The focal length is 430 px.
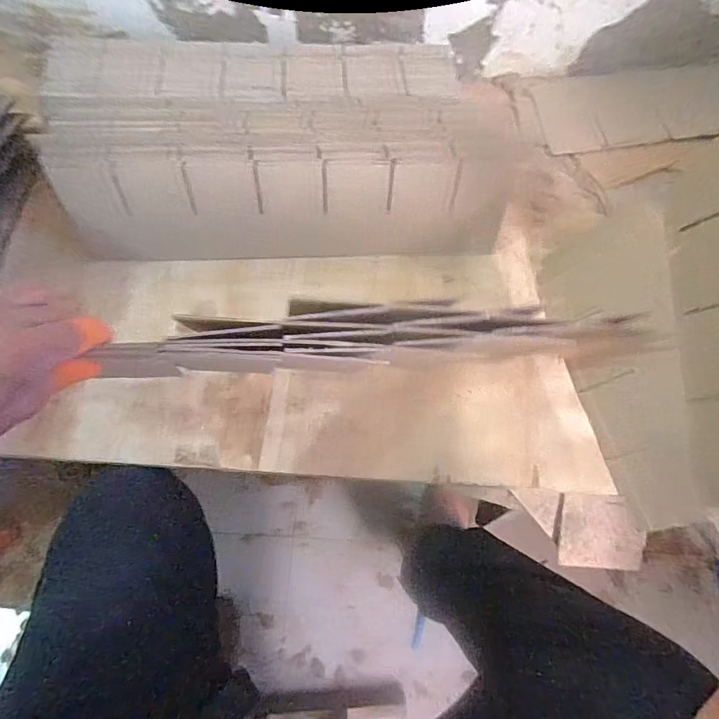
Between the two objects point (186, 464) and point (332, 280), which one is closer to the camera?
point (186, 464)

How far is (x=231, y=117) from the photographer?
547mm

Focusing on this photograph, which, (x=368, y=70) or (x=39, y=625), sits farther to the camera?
(x=368, y=70)

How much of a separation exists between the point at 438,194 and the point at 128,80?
42.5cm

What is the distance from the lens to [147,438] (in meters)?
0.494

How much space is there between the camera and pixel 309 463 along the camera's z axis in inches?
19.39

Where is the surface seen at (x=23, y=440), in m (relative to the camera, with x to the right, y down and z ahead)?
(-0.373, 0.090, 0.482)

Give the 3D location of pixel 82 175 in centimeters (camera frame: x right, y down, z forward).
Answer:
(-32.5, -21.6, 50.8)

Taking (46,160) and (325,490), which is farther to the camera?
(325,490)

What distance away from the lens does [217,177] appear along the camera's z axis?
0.525 metres

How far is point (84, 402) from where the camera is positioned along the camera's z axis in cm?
51.0

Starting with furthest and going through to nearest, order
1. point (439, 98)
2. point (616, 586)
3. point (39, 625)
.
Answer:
point (616, 586) → point (439, 98) → point (39, 625)

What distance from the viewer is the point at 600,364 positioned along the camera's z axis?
51.1 cm

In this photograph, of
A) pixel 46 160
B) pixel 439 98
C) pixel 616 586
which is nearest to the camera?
pixel 46 160

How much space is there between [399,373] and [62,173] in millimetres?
460

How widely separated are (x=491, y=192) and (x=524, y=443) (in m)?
0.317

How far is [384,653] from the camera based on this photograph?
0.703 metres

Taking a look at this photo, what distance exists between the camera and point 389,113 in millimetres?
554

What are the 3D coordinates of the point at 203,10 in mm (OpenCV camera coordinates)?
(-259, -582, 721)

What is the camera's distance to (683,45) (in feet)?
2.363

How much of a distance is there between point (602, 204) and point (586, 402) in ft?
1.063

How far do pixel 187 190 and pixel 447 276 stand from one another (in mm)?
354

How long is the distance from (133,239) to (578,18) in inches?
30.10
